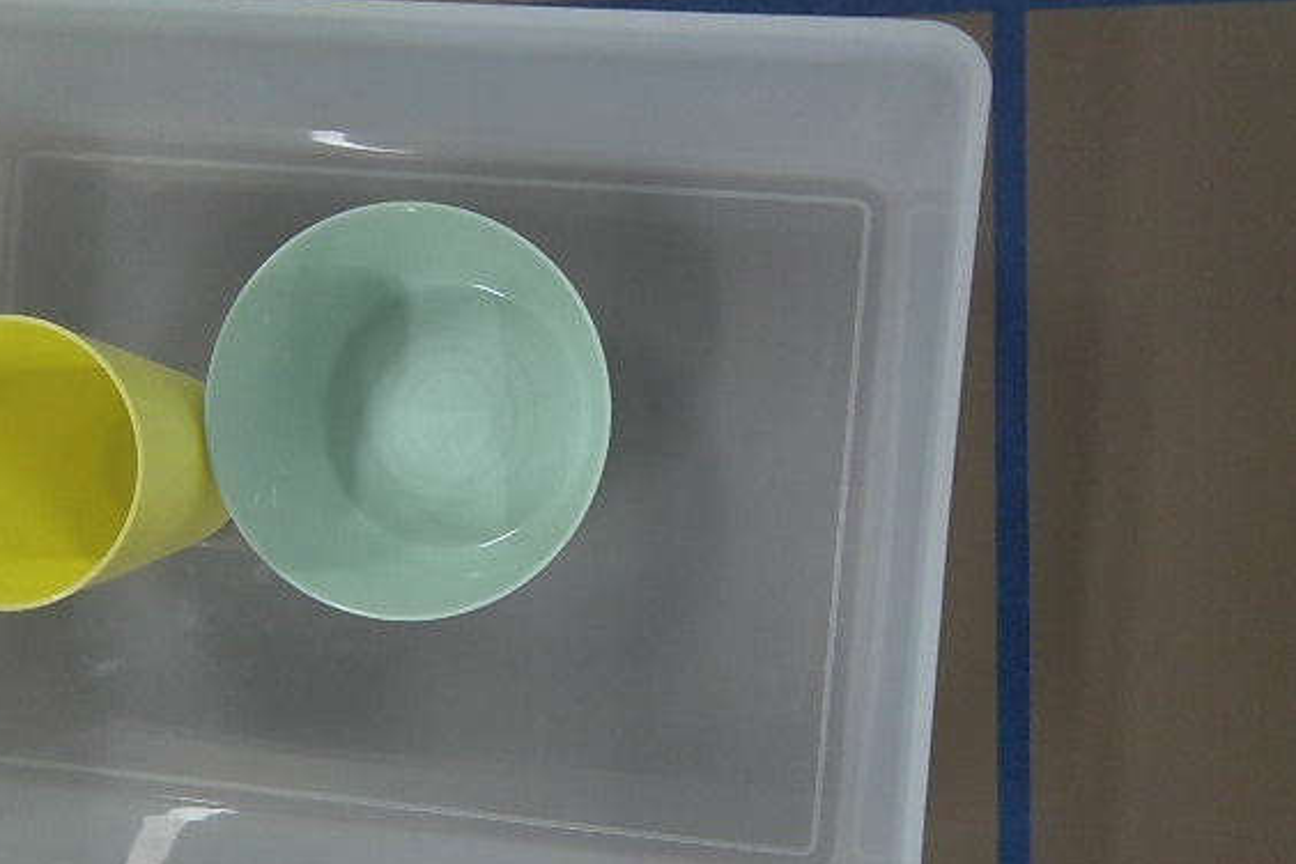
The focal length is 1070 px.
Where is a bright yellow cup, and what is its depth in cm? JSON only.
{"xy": [67, 446], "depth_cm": 32.9}
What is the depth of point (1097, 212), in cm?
33.0
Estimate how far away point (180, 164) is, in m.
0.358
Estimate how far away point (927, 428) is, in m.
0.250
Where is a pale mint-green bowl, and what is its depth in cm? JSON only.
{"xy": [410, 389], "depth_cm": 34.9}
